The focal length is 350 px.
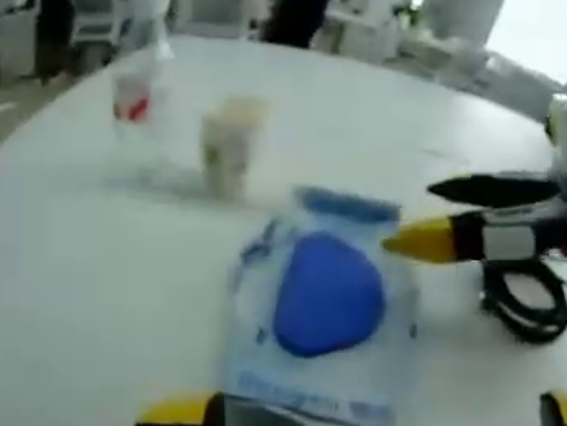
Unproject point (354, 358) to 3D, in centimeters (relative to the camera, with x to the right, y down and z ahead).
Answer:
(4.2, 9.1, 20.0)

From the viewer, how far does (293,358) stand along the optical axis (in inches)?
7.70

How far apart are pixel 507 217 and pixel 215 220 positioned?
230mm

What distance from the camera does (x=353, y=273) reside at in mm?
252

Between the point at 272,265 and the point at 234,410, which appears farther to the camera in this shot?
the point at 272,265

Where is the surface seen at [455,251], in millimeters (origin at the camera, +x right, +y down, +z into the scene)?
(114, 25, 209)

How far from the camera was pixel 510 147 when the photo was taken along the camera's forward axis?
64.3 centimetres

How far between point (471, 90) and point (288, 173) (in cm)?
271.8

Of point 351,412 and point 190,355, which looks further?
point 190,355

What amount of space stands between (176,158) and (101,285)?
18.2 centimetres

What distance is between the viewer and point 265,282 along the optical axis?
0.242 meters

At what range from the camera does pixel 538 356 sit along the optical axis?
20.8 cm

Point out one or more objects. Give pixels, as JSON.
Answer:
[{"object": "round white table", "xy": [43, 309]}, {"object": "coiled black cable", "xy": [530, 301]}]

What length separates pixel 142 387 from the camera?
172mm

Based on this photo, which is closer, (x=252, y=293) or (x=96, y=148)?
(x=252, y=293)

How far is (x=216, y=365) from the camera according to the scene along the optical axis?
7.55 inches

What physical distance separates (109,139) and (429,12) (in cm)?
647.9

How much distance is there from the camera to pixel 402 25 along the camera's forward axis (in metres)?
2.810
